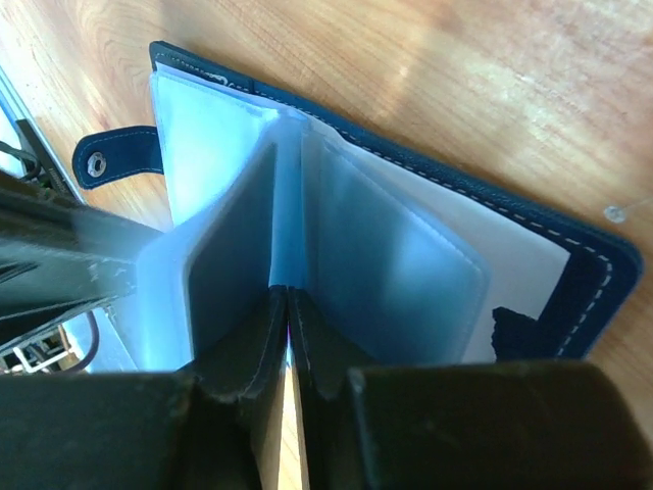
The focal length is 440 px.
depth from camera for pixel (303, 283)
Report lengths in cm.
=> It's roughly 13.2 centimeters from the lens.
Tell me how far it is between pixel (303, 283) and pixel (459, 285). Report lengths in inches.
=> About 2.1 inches.
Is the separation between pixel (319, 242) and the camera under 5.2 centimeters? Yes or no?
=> No.
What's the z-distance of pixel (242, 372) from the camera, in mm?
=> 74 millimeters, roughly.
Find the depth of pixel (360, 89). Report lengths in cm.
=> The camera is 10.2 centimeters from pixel (360, 89).
